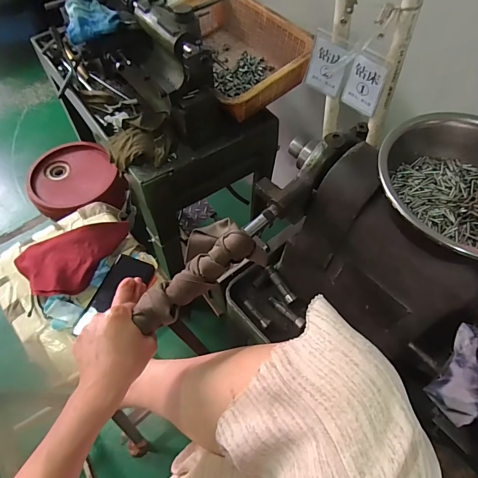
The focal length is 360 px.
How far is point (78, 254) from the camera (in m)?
0.638
